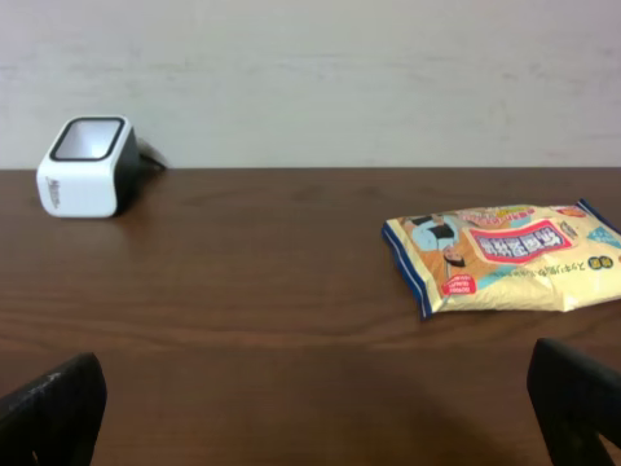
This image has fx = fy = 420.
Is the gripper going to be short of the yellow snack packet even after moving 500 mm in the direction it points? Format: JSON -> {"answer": false}
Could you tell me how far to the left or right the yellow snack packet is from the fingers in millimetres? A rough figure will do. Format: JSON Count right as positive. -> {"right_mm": 196}
